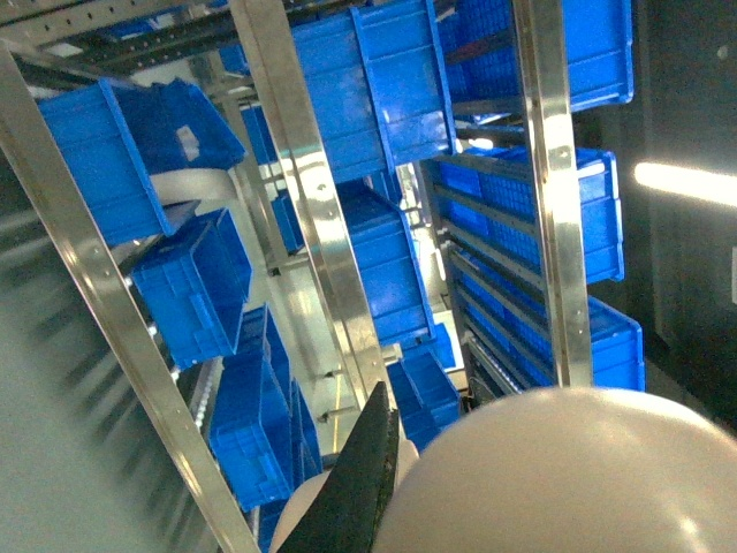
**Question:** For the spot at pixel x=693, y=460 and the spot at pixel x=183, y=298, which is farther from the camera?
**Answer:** The spot at pixel x=183, y=298.

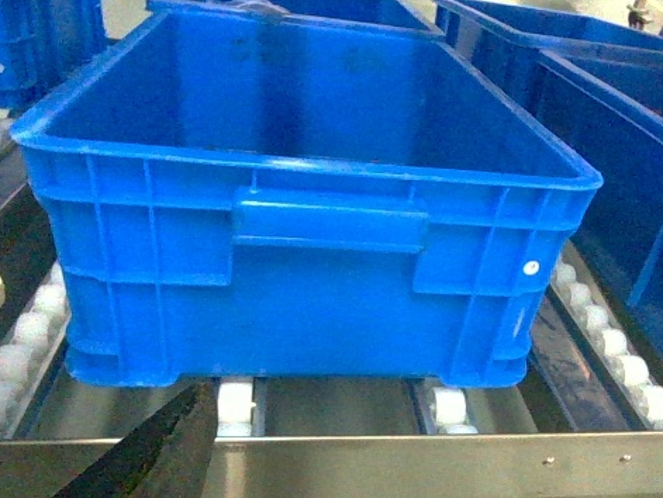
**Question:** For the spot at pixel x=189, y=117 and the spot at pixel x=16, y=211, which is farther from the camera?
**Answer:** The spot at pixel x=189, y=117.

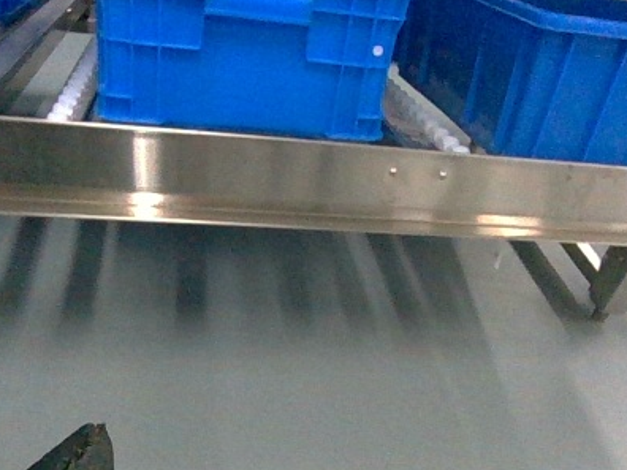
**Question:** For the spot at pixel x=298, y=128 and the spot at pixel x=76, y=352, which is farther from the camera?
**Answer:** The spot at pixel x=76, y=352.

